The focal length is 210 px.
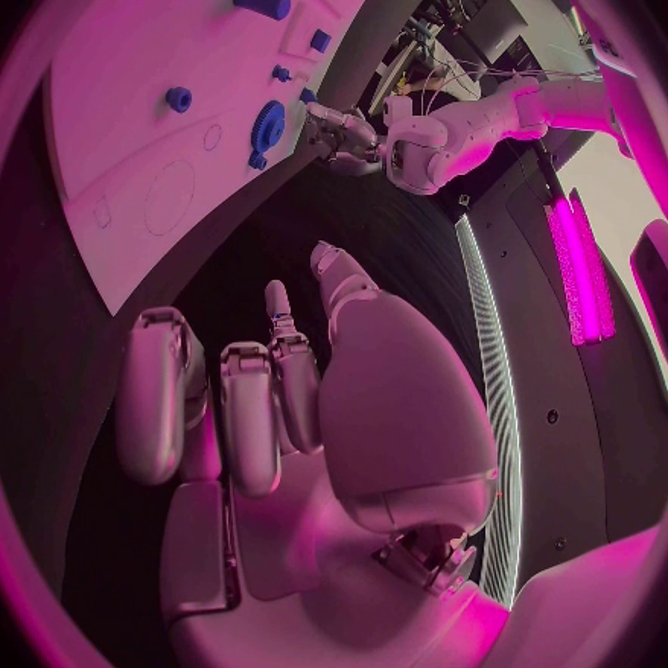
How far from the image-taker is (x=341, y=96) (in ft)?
1.248

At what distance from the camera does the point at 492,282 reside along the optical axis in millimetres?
1429

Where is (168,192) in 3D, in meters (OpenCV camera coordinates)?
(-0.149, -0.101, 0.130)

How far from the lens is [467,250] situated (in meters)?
1.830

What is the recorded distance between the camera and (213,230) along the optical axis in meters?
0.273

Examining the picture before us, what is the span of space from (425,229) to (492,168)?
1.326m

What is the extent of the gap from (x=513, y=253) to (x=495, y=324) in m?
0.574

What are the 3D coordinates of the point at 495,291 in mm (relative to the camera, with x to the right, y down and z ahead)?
(1337, -274, 1374)

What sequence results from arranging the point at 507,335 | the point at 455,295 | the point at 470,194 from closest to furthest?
the point at 507,335, the point at 455,295, the point at 470,194

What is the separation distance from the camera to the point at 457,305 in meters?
1.398

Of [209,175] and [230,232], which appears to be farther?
[230,232]

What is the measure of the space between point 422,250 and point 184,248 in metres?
1.513

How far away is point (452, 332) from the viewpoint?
1227mm

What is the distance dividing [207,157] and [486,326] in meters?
1.782

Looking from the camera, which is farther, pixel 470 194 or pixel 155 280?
pixel 470 194

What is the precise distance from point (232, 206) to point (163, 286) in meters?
0.153

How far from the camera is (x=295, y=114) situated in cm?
26.4

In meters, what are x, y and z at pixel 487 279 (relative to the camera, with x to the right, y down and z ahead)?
(1.362, -0.380, 1.489)

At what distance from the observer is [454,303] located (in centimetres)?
137.5

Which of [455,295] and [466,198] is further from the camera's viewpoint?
[466,198]

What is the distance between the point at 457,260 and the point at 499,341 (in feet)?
2.681

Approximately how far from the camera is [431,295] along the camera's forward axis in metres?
1.234

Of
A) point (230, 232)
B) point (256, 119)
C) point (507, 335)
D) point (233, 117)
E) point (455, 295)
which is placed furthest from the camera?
point (455, 295)
